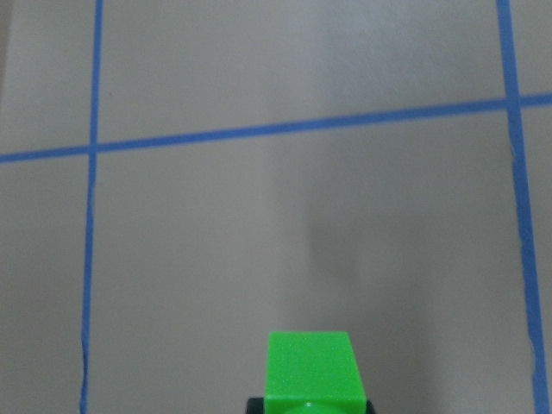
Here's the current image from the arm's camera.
Pick the farther one: the spot at pixel column 446, row 282 or the spot at pixel column 169, row 96.

The spot at pixel column 169, row 96, I'd say.

Which one's further back, the spot at pixel column 525, row 108 or the spot at pixel column 81, row 334?

The spot at pixel column 81, row 334 is further away.

depth of the spot at pixel column 102, row 274

Somewhere near 40.7 centimeters.

Would the spot at pixel column 511, row 76 be more than 78 centimeters from the camera in this shot?

no

Let me know the depth of the spot at pixel column 316, row 122.

Maybe 36.4 centimeters.

Say how far the spot at pixel column 525, row 108 is from the spot at pixel column 169, row 96.

~32.4 centimeters

I need the actual distance from the spot at pixel column 316, row 122 to the spot at pixel column 446, row 282, not the on-screen one.

Approximately 17.6 centimeters.

Based on this photo, what's the distance between the spot at pixel column 511, row 76 and the spot at pixel column 102, row 274?

It's about 41.7 centimeters.

